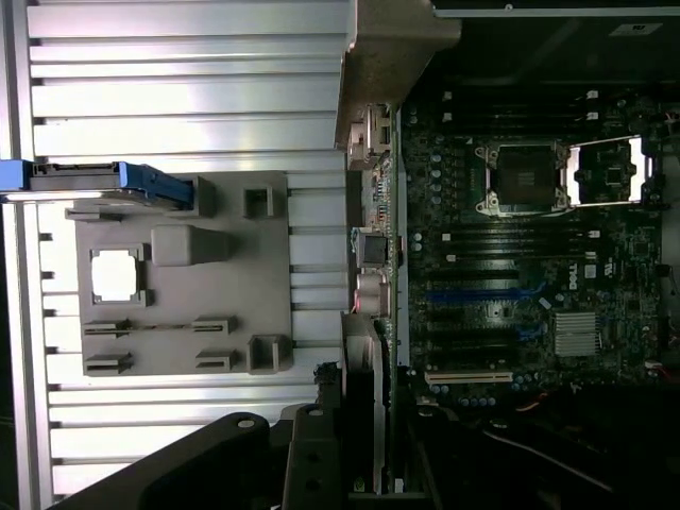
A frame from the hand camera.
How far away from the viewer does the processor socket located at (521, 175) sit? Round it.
The camera is 42cm from the processor socket located at (521, 175).
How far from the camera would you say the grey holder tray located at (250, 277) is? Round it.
Looks like 43cm.
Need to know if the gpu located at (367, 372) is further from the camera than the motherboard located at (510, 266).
no
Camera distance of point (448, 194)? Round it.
Point (448, 194) sits about 42cm away.
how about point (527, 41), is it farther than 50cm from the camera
no
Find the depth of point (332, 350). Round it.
That's 44cm.
